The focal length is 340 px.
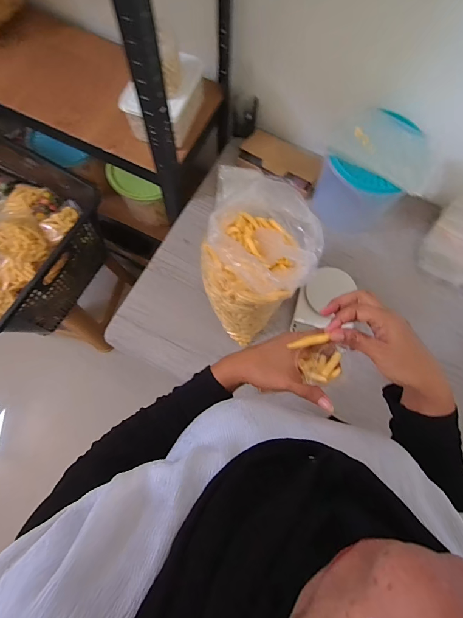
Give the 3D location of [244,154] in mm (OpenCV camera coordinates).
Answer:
(33, -388, 852)

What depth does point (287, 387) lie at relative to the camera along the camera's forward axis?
397mm

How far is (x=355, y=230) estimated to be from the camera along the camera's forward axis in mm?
863

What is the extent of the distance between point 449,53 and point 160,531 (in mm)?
1041

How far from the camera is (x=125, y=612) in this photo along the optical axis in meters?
0.176

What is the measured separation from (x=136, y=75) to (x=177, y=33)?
0.981 feet

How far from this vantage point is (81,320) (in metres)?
1.202

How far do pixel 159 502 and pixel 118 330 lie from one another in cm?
54.5

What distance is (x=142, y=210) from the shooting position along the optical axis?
108.0cm

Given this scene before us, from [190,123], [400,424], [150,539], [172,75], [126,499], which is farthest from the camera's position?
[190,123]

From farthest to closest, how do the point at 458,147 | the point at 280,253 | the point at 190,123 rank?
the point at 458,147 > the point at 190,123 > the point at 280,253

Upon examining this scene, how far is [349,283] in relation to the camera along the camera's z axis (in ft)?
2.452

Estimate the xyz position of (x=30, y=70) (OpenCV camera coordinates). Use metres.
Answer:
(-0.522, -0.618, 0.880)

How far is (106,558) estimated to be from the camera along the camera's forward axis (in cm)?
20.0

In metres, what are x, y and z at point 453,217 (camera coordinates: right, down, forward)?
(0.528, -0.217, 0.805)

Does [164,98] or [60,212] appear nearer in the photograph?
[164,98]

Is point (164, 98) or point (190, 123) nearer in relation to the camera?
point (164, 98)

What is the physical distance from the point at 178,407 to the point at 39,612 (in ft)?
0.827

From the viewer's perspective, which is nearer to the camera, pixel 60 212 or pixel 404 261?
pixel 404 261

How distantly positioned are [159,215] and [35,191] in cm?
34.3

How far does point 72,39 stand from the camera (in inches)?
36.44

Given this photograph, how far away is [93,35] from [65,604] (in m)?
1.217

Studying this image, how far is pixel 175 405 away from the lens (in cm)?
41.9
